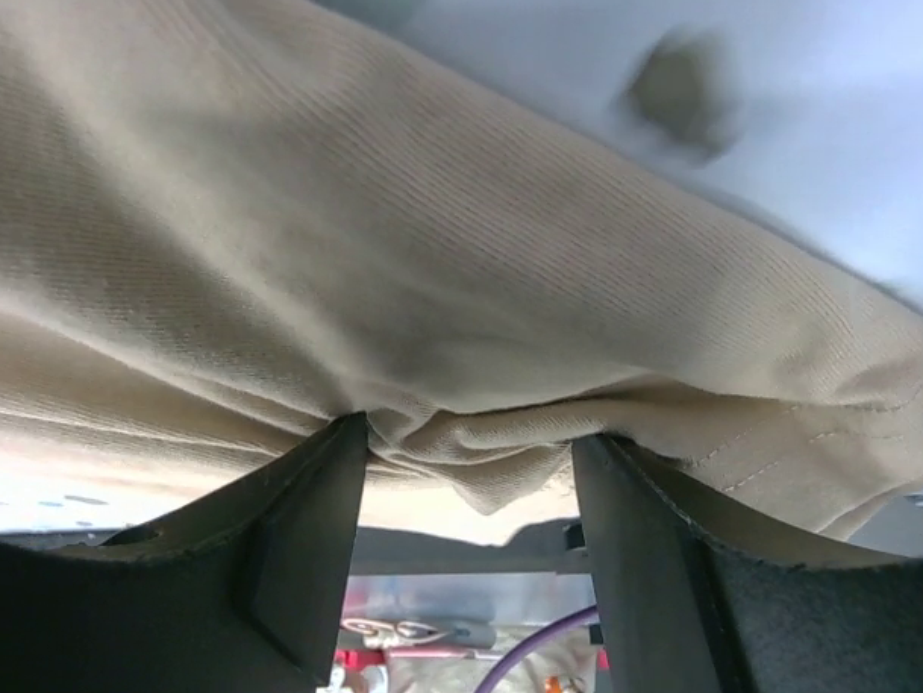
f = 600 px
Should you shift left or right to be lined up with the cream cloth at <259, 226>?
Left, that's it.
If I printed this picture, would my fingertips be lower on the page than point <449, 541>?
No.
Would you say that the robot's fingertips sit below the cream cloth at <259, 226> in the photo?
Yes.
